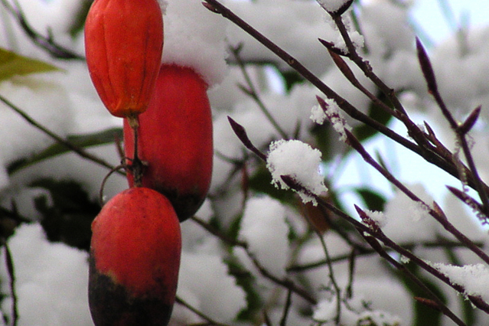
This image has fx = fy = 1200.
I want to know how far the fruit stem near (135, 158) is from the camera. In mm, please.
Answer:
451
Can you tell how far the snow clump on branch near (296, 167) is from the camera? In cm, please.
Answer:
43.1
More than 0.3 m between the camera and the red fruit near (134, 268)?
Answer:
Yes
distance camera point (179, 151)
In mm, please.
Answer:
455
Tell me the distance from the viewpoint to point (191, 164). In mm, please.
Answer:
456
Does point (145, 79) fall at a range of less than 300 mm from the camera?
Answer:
No
